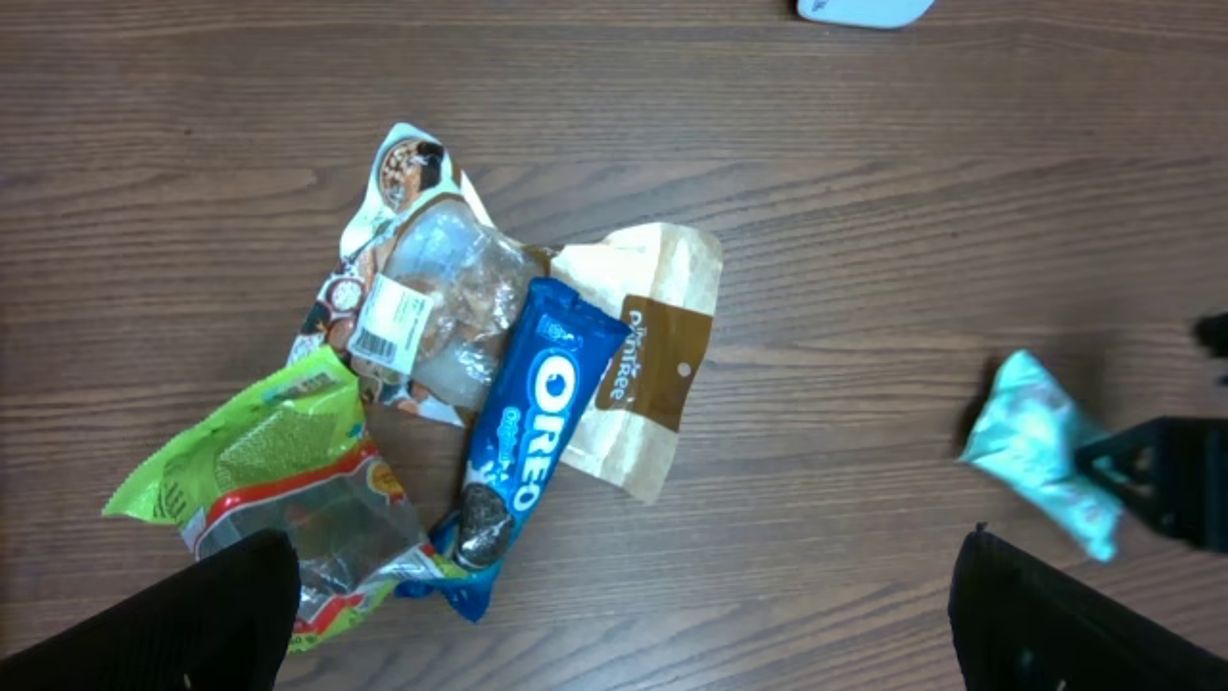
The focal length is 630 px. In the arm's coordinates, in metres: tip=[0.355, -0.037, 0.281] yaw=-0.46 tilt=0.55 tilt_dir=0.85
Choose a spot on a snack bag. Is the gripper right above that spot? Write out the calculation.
Snack bag: pixel (275, 467)
Spot straight below the gripper: (542, 443)
Gap right in the picture ≈ -0.132 m
Gap up in the picture ≈ -0.012 m
Picture right, in the arm's axes = (cos(yaw), sin(yaw)) = (cos(-0.46), sin(-0.46)) = (0.896, -0.444)
Picture up, in the arm's axes = (-sin(yaw), cos(yaw)) = (0.444, 0.896)
Move = gap right * picture right + gap up * picture up = -0.132 * (0.896, -0.444) + (-0.012) * (0.444, 0.896) = (-0.124, 0.048) m
Target = tip + move = (0.355, -0.037) + (-0.124, 0.048) = (0.231, 0.011) m
Length of the move = sqrt((-0.124)^2 + 0.048^2) = 0.133 m
Lined up (within 0.02 m)? 0.133 >= 0.02, so no
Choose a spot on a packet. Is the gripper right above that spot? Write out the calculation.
Packet: pixel (1029, 430)
Spot straight below the gripper: (542, 443)
Gap right in the picture ≈ 0.312 m
Gap up in the picture ≈ 0.006 m
Picture right, in the arm's axes = (cos(yaw), sin(yaw)) = (cos(-0.46), sin(-0.46)) = (0.896, -0.444)
Picture up, in the arm's axes = (-sin(yaw), cos(yaw)) = (0.444, 0.896)
Move = gap right * picture right + gap up * picture up = 0.312 * (0.896, -0.444) + 0.006 * (0.444, 0.896) = (0.282, -0.133) m
Target = tip + move = (0.355, -0.037) + (0.282, -0.133) = (0.637, -0.170) m
Length of the move = sqrt(0.282^2 + (-0.133)^2) = 0.312 m
Lined up (within 0.02 m)? 0.312 >= 0.02, so no
